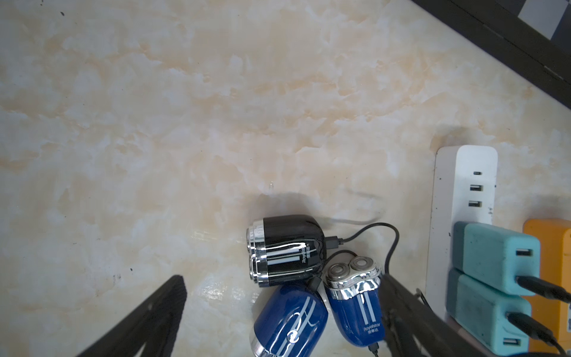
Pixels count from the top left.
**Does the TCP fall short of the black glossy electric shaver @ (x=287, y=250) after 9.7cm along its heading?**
no

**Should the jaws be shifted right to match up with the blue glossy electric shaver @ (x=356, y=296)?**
yes

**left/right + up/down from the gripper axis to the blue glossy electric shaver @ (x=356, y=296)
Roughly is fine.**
right: 2in, down: 3in

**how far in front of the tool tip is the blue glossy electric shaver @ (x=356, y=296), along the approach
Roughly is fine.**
2in

